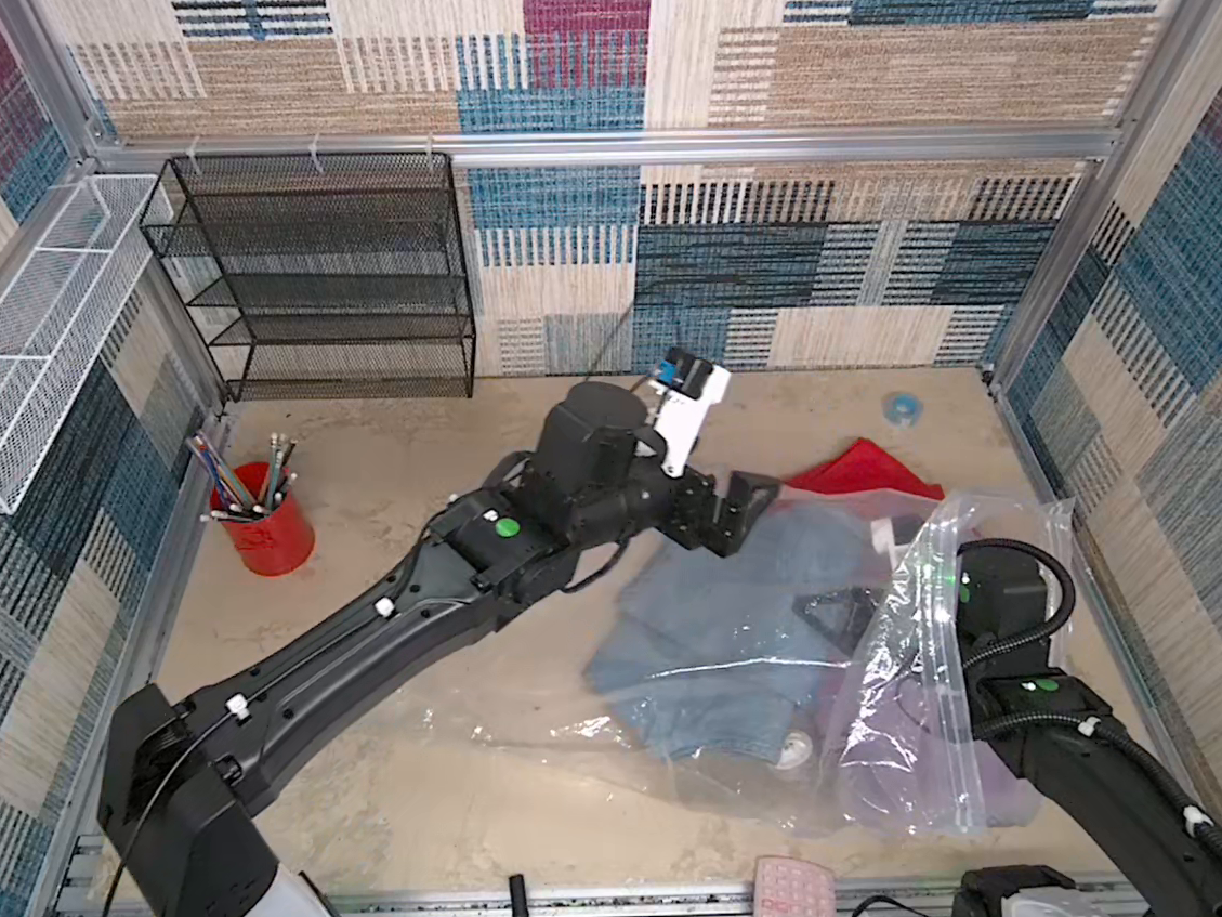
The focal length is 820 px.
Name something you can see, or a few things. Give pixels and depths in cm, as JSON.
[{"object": "red pen cup", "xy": [277, 540], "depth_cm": 98.3}, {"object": "blue tape roll", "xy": [903, 408], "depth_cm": 118.8}, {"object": "pens in cup", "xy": [238, 507], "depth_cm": 89.3}]
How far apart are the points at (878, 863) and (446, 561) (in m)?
0.584
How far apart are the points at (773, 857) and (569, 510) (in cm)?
48.7
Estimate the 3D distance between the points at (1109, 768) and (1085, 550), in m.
0.633
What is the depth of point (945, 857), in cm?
81.9
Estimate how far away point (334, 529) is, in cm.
106.9
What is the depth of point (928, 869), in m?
0.806
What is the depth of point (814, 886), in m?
0.789
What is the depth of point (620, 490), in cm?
56.1
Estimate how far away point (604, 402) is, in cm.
55.9
